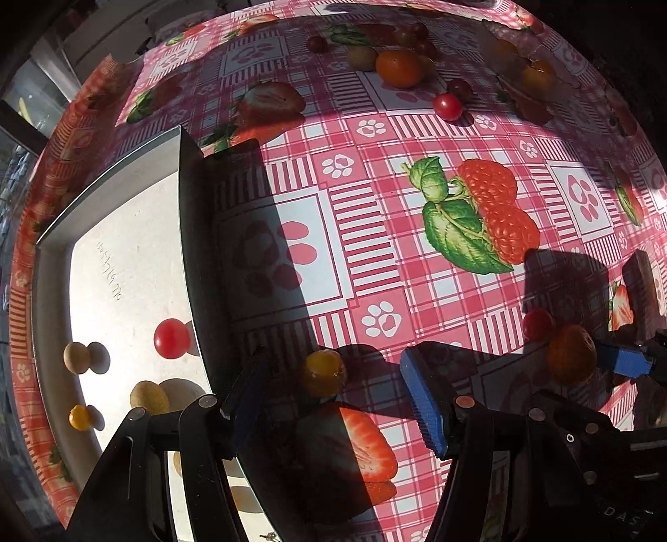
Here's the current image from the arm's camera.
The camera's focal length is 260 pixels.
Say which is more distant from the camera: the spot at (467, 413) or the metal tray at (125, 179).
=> The metal tray at (125, 179).
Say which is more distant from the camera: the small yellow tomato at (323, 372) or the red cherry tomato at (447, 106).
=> The red cherry tomato.
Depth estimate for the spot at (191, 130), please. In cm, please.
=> Around 16.3 cm.
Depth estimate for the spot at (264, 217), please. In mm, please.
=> Around 141 mm.
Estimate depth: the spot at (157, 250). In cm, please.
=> Around 13.8 cm.
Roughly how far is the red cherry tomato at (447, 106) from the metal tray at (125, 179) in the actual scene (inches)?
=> Around 9.2 in.
